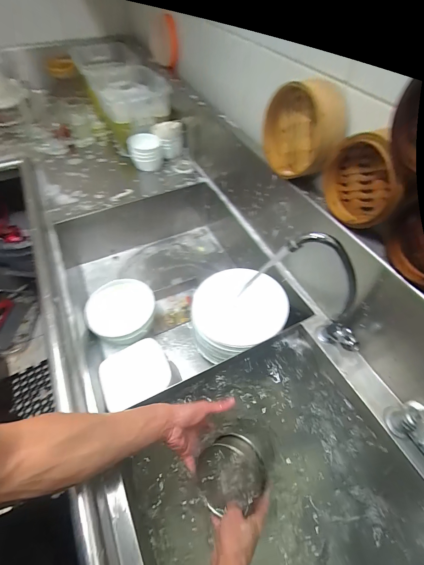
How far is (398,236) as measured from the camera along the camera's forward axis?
41.0 cm

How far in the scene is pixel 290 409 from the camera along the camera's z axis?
1.839 ft

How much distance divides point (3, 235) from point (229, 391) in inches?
49.20

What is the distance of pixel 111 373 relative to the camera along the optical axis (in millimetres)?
645

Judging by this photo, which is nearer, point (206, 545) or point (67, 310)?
point (206, 545)

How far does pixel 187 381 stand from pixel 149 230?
63.7 centimetres

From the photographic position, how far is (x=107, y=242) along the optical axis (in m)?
1.020

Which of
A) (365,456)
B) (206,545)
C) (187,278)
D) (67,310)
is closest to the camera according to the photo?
(206,545)

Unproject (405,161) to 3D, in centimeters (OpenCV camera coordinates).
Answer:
(25.7, -16.1, 36.2)

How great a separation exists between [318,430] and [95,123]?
4.798 ft

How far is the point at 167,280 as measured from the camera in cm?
93.2

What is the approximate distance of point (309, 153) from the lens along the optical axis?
540 millimetres

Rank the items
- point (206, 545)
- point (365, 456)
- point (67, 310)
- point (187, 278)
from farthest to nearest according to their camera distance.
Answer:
1. point (187, 278)
2. point (67, 310)
3. point (365, 456)
4. point (206, 545)

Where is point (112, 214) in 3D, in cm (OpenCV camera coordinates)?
(-33.0, -22.5, 90.6)

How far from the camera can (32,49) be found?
4.299 feet

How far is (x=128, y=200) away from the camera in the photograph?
2.895 ft

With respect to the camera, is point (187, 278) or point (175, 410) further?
point (187, 278)

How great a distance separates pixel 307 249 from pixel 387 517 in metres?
0.511

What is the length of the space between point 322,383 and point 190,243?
0.672 metres

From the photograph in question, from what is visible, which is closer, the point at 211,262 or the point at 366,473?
the point at 366,473

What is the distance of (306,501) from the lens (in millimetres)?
472

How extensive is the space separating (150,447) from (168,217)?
2.441 ft

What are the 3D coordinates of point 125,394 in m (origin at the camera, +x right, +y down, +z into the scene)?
(-0.202, 0.261, 0.633)
